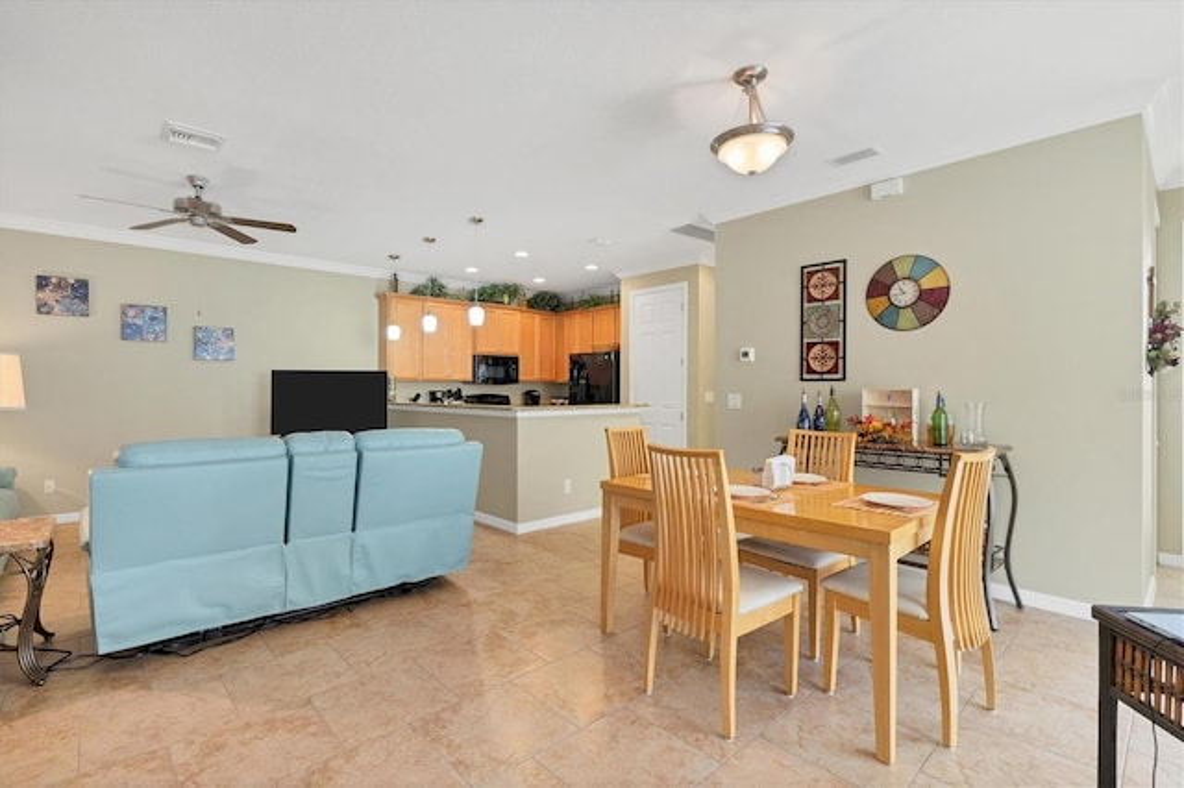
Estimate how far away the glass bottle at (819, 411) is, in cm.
384.6
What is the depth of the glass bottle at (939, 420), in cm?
333.2
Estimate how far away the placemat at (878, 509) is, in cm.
219.3
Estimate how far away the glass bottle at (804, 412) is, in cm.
385.9
